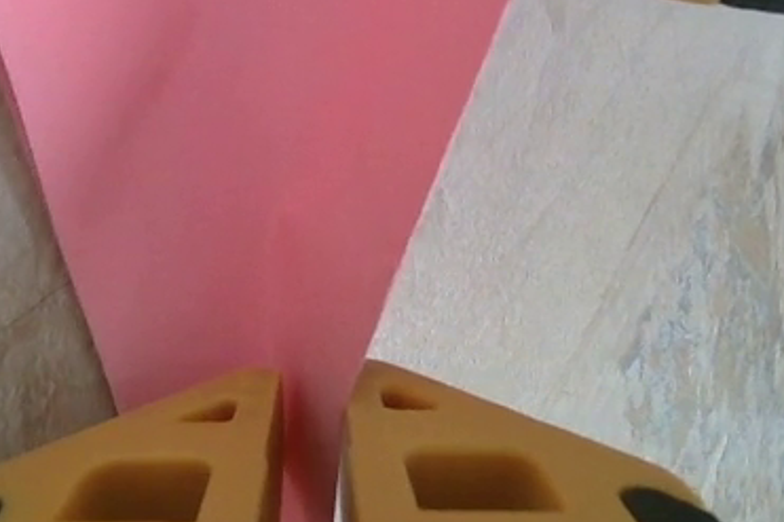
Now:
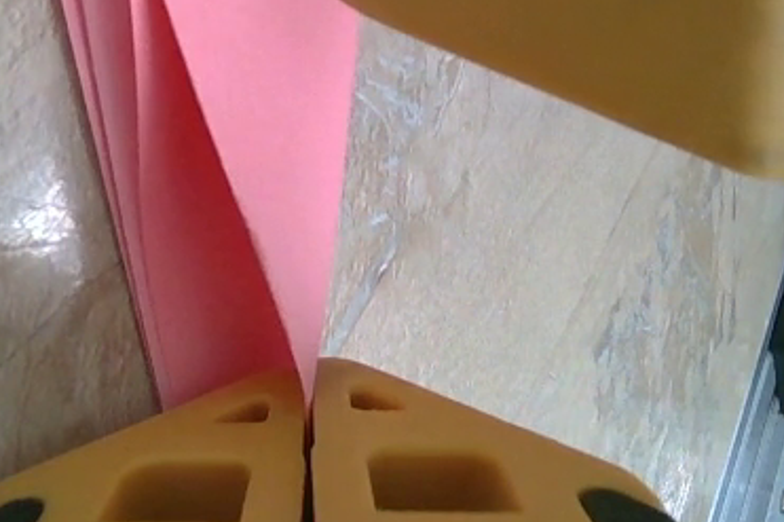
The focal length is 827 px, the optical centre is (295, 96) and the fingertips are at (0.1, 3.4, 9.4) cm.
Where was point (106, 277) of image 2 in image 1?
[22, 322]
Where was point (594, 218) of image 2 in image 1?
[609, 226]
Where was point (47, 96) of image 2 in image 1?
out of view
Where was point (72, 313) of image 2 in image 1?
out of view
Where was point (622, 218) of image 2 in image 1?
[645, 224]
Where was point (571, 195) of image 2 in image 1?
[576, 204]
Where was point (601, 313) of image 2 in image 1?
[626, 324]
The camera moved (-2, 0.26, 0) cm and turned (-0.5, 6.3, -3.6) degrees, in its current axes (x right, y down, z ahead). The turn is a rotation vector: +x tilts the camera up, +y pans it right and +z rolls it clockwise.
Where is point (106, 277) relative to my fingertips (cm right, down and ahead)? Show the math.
Same point in image 1: (22, 322)
Lens distortion: small
Corrected for the turn = (22, 322) rotated by (0.5, -6.3, 3.6) degrees = (-97, 303)
Parallax in x = -97 - 106 = -203 px
Pixels from centre = -97 - 295 = -392 px
Depth = (focal length * move right - pixels from centre * move ahead) / parallax = (827 * (-2) - (-392) * 0) / (-203) = (-1654 - 0) / (-203) = -1654 / (-203) = 8.1 cm
Right of the camera = (x - centre x) * depth / focal length = (106 - 295) * 8.1 / 827 = -1.9 cm
Down from the camera = (y - centre y) * depth / focal length = (277 - 96) * 8.1 / 827 = 1.8 cm
From the fingertips = (right, down, depth) - fingertips = (-1.9, 1.8, 8.1) - (0.1, 3.4, 9.4) = (-2.0, -1.6, -1.3) cm
Between the fingers? no
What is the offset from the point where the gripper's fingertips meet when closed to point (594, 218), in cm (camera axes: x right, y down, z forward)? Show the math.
Same point in image 1: (609, 226)
Lens distortion: small
Corrected for the turn = (609, 226) rotated by (0.5, -6.3, 3.6) degrees = (500, 230)
Parallax in x = 500 - 594 = -94 px
Pixels from centre = 500 - 295 = 205 px
Depth = (focal length * move right - pixels from centre * move ahead) / parallax = (827 * (-2) - 205 * 0) / (-94) = (-1654 - 0) / (-94) = -1654 / (-94) = 17.6 cm
Right of the camera = (x - centre x) * depth / focal length = (594 - 295) * 17.6 / 827 = 6.4 cm
Down from the camera = (y - centre y) * depth / focal length = (218 - 96) * 17.6 / 827 = 2.6 cm
From the fingertips = (right, down, depth) - fingertips = (6.4, 2.6, 17.6) - (0.1, 3.4, 9.4) = (6.3, -0.8, 8.2) cm
Between the fingers? no
